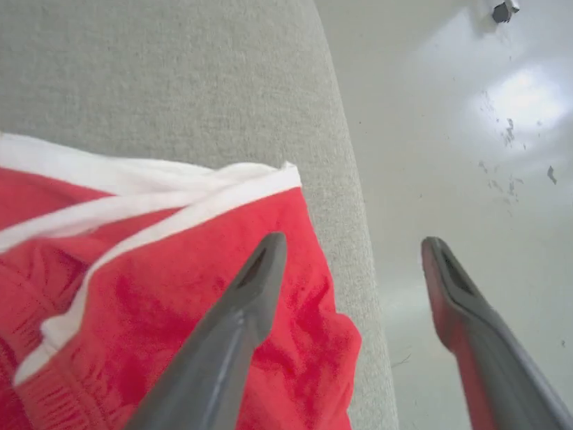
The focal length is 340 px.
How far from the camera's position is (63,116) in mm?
162

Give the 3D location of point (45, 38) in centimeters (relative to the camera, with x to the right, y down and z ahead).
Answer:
(-10.7, -7.9, 16.7)

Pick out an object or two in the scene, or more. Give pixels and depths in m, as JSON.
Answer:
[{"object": "garment", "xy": [102, 297], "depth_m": 0.127}]

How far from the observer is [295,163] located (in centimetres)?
21.4

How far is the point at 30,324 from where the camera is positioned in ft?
0.407

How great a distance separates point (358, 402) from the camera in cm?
20.2

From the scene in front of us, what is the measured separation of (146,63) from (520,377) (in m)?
0.200

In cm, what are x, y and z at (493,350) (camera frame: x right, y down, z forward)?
(4.2, 2.8, 6.5)

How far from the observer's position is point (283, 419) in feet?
0.445

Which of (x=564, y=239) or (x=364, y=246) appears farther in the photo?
(x=564, y=239)

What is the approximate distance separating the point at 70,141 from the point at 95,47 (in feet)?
0.162

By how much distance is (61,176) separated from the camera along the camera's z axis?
147 millimetres

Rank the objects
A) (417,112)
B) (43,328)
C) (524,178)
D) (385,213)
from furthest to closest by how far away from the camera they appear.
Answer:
(524,178) → (417,112) → (385,213) → (43,328)

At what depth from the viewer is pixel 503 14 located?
99.2 cm

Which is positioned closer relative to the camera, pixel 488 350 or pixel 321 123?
pixel 488 350

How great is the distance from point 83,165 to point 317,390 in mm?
132

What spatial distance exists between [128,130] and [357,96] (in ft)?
2.062

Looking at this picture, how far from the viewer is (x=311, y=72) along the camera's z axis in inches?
9.35
